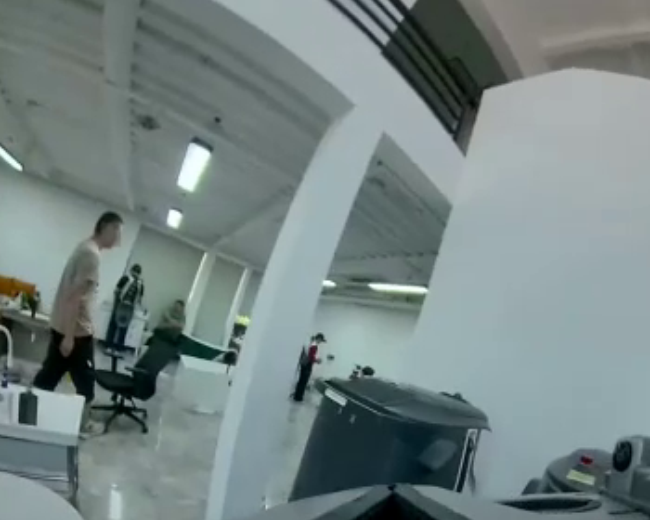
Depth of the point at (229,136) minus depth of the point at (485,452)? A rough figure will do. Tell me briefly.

1.7 meters more distance.

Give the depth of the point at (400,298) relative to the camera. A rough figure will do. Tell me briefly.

Somewhere near 4.2 meters.

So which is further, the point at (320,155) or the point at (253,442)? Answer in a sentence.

I'd go with the point at (320,155).

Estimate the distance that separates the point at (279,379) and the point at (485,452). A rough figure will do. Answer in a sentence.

They're about 1.0 meters apart.

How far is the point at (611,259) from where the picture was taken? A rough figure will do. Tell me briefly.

Close to 0.9 meters.

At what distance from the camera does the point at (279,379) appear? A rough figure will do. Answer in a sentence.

It's 1.2 meters away.

